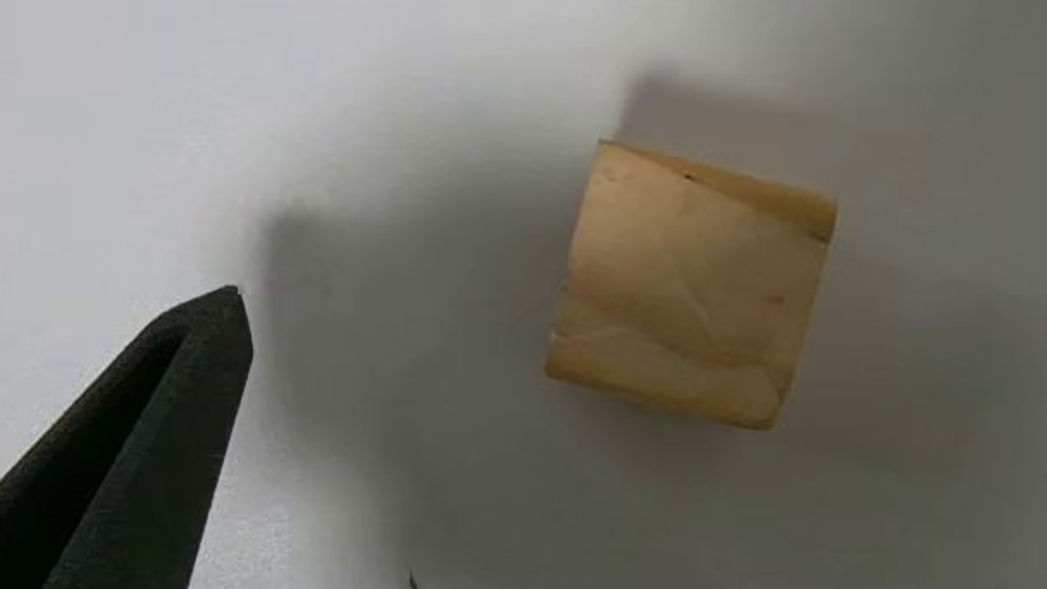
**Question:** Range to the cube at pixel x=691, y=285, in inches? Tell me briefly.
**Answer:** The cube at pixel x=691, y=285 is at a depth of 4.5 inches.

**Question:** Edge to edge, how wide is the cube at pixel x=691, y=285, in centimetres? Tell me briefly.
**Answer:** The real-world width of the cube at pixel x=691, y=285 is close to 2.6 centimetres.

